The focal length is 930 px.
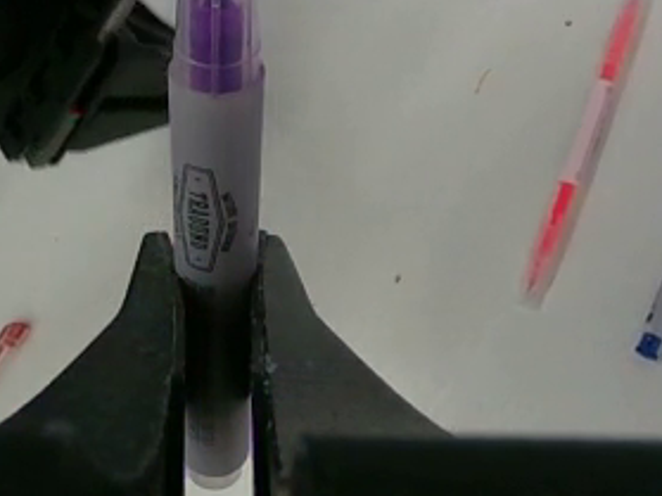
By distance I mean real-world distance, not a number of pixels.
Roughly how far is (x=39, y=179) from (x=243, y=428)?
15.08 inches

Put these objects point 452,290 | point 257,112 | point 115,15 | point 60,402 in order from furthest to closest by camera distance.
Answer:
point 452,290 → point 115,15 → point 257,112 → point 60,402

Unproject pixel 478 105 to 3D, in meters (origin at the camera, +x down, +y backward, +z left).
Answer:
(-0.064, -0.417, -0.065)

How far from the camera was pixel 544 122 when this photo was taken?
0.404 metres

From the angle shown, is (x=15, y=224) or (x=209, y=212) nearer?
(x=209, y=212)

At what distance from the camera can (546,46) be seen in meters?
0.415

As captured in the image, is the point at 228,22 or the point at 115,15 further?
the point at 115,15

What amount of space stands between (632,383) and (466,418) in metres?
0.062

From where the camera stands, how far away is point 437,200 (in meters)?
0.408

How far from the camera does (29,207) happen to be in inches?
18.76

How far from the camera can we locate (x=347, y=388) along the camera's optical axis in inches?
3.61

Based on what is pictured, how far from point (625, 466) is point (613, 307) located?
349 millimetres

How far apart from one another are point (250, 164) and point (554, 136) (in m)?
0.312

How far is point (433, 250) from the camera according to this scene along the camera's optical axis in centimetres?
40.2

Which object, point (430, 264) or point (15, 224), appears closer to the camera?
point (430, 264)

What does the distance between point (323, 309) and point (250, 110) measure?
1.007 feet

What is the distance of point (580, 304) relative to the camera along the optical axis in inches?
14.80

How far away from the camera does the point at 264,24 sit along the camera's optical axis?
46.9cm

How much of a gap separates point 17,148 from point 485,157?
0.653 feet

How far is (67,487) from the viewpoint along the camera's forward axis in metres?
0.042

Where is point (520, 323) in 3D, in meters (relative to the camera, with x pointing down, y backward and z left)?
(0.029, -0.381, -0.074)

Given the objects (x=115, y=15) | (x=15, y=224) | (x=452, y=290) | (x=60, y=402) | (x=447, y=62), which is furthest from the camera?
(x=15, y=224)

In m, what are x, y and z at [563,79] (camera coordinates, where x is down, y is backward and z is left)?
(-0.074, -0.408, -0.100)
